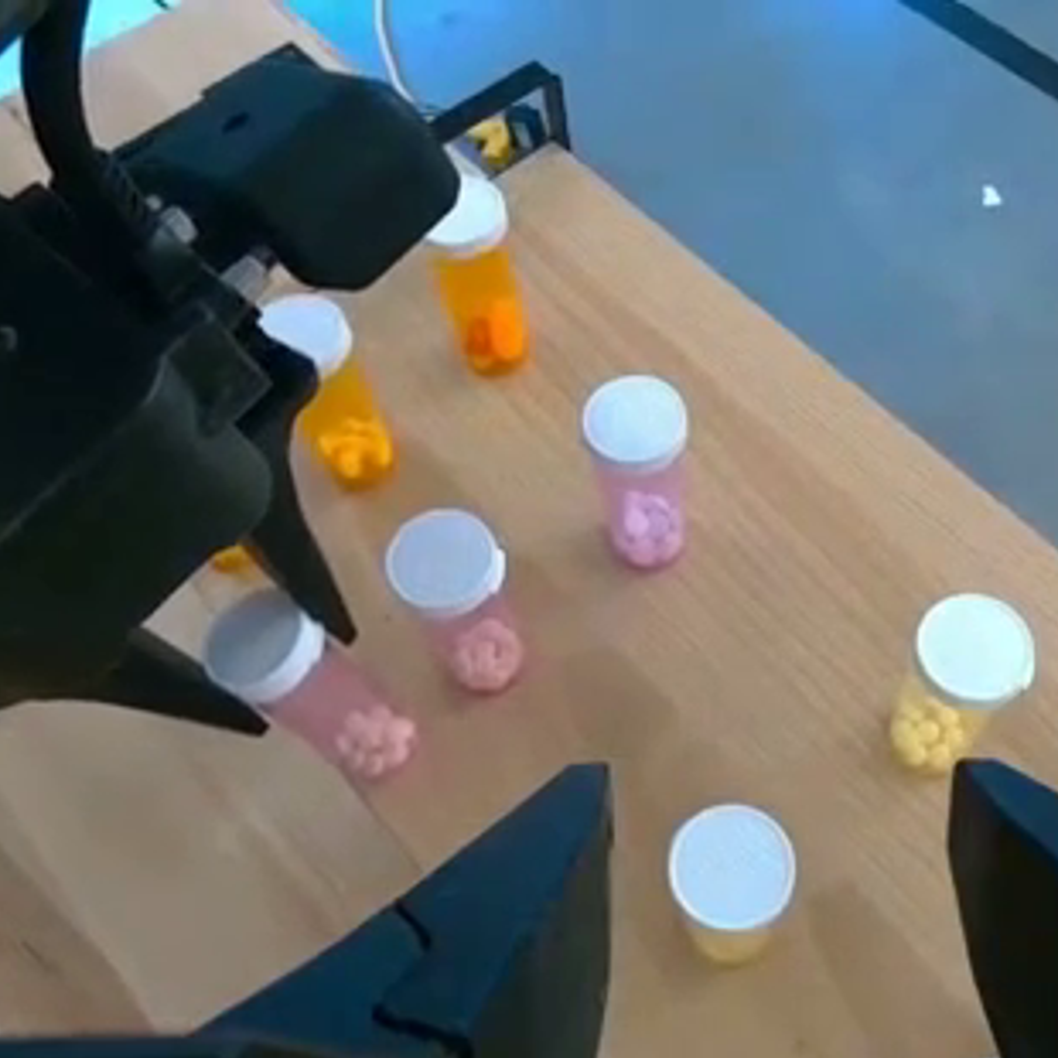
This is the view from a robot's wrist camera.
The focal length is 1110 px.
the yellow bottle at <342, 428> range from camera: 32.7 cm
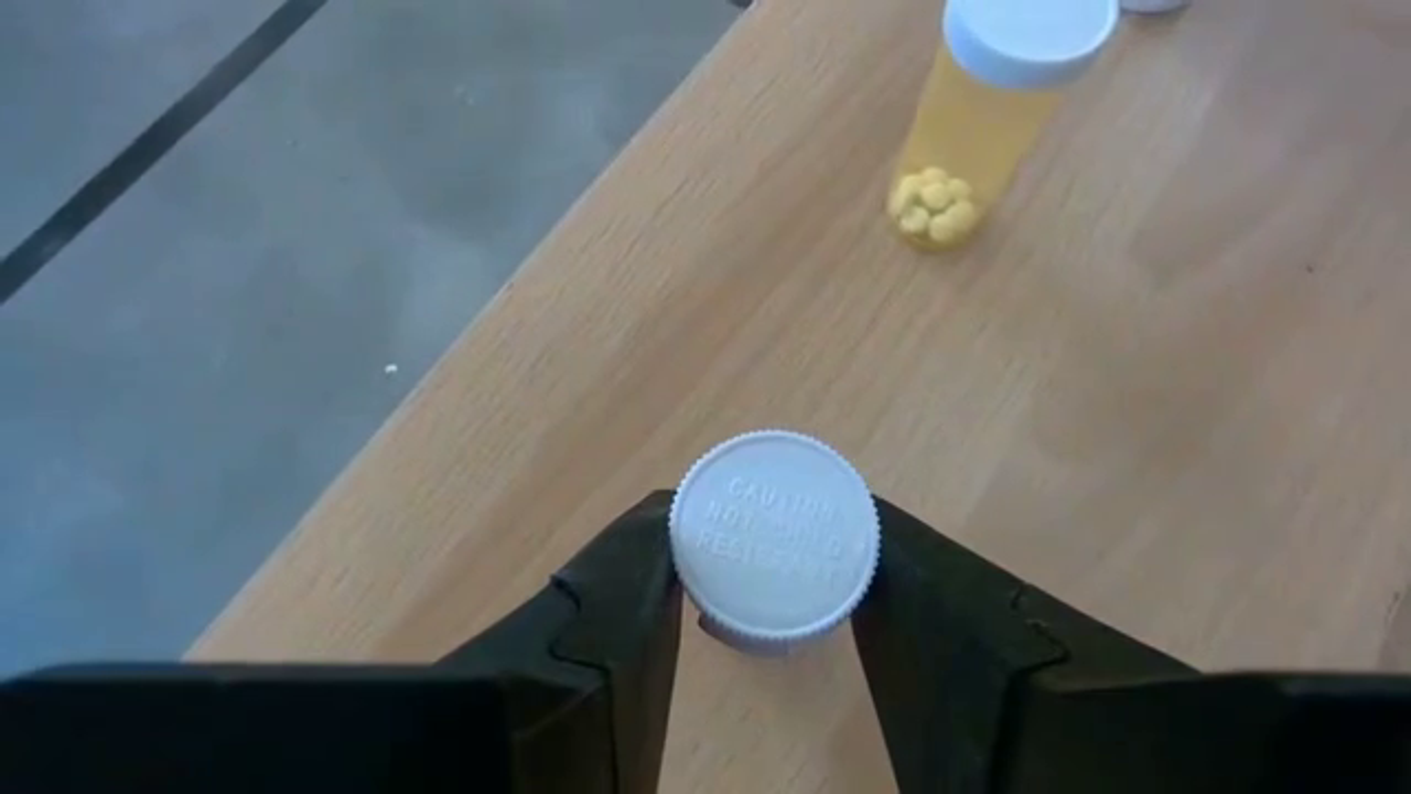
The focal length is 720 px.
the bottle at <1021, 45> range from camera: 11.3 cm
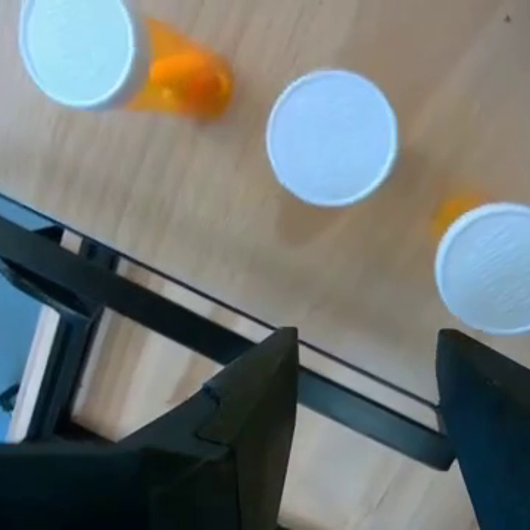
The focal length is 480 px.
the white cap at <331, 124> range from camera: 9.3 cm
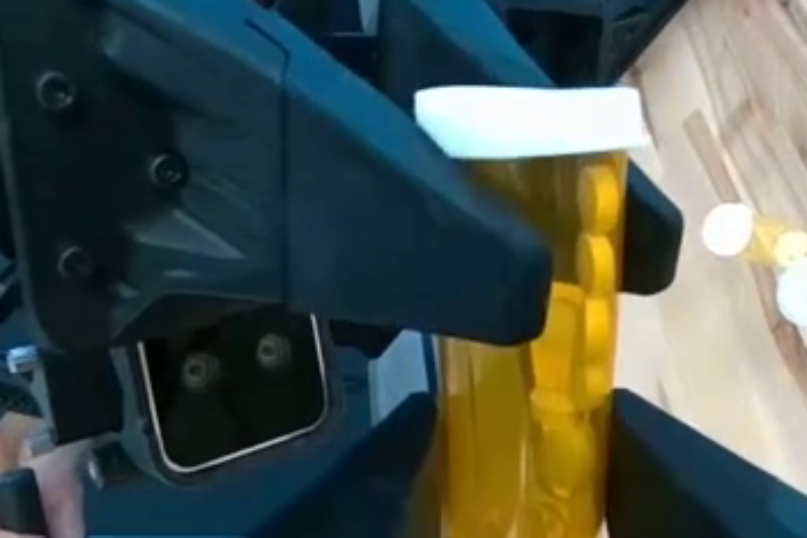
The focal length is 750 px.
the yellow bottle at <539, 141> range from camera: 8.6 cm
